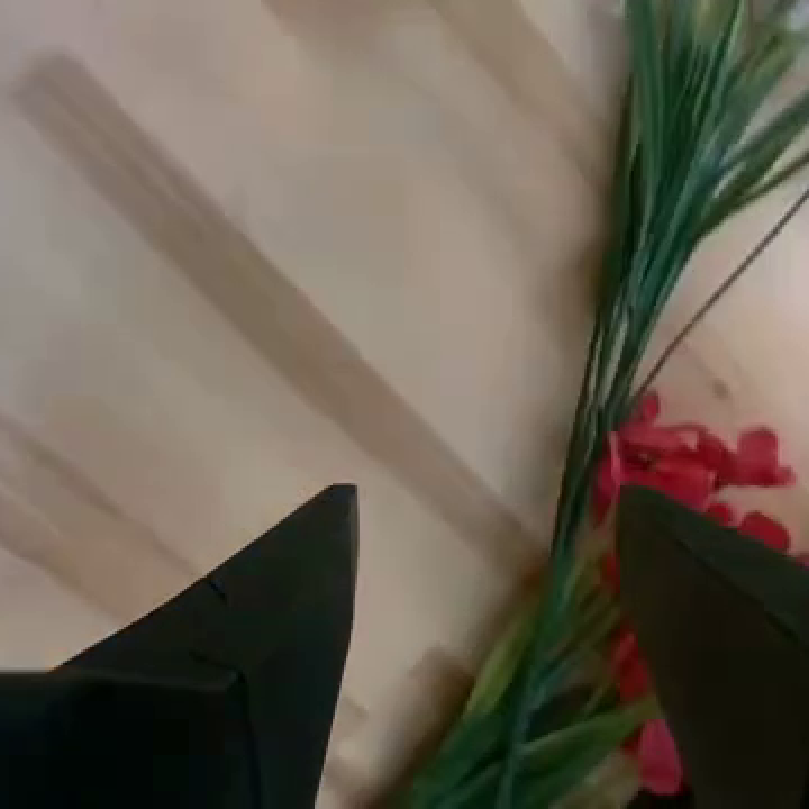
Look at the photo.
Compute the distance from the fingertips to the loose flowers at pixel x=693, y=468. Answer in centimetres. No need to be exact. Digits only.
Answer:
13
